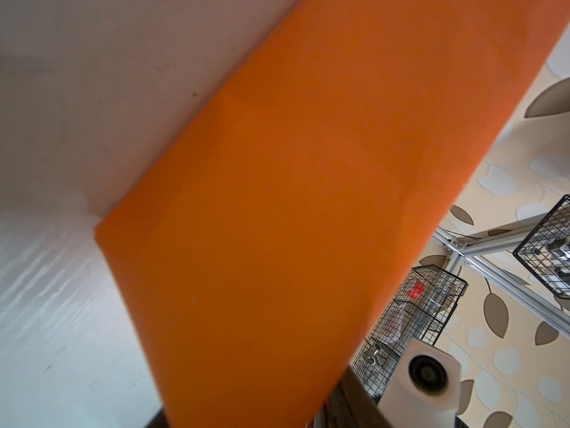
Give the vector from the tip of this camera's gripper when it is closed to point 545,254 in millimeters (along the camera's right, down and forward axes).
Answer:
(396, 7, 284)

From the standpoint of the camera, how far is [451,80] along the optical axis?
0.265ft

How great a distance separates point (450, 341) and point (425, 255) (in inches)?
9.35

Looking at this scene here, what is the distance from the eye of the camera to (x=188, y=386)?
6.2cm

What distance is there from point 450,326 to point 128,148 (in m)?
0.925

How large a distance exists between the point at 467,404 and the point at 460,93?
0.926 metres

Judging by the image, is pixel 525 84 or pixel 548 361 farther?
pixel 548 361

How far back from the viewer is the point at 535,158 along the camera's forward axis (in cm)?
44.5

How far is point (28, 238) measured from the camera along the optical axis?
57mm

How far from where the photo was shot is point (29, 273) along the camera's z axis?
0.204ft

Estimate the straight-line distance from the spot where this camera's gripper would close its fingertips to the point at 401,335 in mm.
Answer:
698

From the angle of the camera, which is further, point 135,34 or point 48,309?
point 48,309

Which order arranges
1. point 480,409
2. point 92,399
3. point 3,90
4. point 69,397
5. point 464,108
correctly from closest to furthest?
point 3,90 < point 464,108 < point 69,397 < point 92,399 < point 480,409

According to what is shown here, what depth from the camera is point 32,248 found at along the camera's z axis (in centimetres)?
5.9

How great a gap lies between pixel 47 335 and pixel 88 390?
0.261ft

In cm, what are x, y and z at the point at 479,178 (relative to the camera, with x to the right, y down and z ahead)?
(43.0, -7.3, 55.1)

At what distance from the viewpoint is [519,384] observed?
0.705 metres

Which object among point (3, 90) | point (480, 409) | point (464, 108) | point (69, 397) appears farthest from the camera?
point (480, 409)

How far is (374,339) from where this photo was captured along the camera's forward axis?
2.133ft

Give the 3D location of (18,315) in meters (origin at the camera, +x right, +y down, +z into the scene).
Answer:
(-0.080, 0.028, 0.066)

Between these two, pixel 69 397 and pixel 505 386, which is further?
pixel 505 386

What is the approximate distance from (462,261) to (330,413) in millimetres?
890

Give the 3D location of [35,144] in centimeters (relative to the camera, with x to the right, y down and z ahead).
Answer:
(-5.3, -1.4, 4.7)

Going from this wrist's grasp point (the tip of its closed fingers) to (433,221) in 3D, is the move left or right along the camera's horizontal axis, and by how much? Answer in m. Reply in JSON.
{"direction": "right", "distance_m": 0.052}

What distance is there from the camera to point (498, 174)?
51.5 cm

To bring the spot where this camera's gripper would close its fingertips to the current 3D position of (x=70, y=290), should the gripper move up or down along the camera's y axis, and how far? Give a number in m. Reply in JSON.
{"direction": "up", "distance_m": 0.026}

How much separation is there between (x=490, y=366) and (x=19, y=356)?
39.46 inches
